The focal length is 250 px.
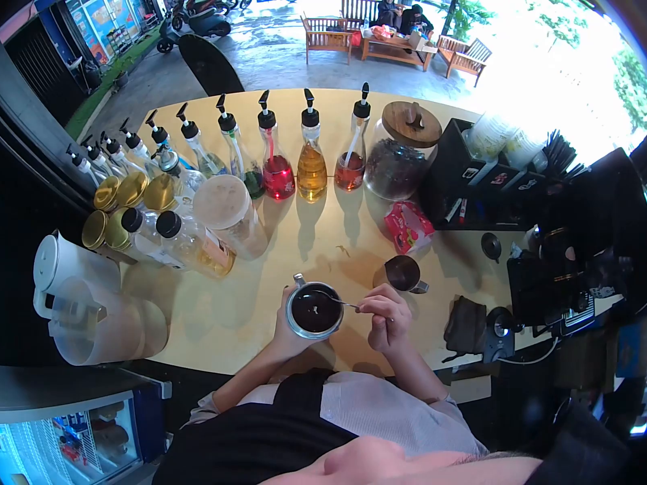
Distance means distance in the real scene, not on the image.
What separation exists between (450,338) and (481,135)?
0.441 metres

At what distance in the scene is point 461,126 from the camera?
40.9cm

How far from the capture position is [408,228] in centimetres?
51.0

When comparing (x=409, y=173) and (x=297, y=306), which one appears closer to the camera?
(x=297, y=306)

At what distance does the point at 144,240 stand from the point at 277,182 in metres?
0.305

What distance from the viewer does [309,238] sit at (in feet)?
1.844

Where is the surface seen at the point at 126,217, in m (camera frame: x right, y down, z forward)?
(-0.322, -0.045, 0.313)

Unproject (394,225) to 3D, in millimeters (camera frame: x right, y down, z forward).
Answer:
(166, -41, 570)

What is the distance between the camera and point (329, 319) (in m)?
0.352

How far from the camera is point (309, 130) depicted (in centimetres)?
40.1

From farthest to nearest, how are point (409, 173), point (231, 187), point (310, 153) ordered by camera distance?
point (409, 173) > point (310, 153) > point (231, 187)

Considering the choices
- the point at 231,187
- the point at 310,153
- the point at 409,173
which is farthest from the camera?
the point at 409,173

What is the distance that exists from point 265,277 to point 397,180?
14.32 inches

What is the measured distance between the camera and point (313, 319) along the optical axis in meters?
0.353

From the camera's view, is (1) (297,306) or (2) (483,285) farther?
(2) (483,285)

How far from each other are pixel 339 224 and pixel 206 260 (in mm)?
320

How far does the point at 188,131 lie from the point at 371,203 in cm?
44.0

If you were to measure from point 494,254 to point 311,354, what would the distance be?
54.4 cm

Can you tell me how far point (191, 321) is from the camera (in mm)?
477

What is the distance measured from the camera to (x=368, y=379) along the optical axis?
1.073ft

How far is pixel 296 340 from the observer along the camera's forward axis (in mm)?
376

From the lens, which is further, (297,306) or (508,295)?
(508,295)

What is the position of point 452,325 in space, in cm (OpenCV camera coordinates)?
(30.8, 19.3, 50.8)
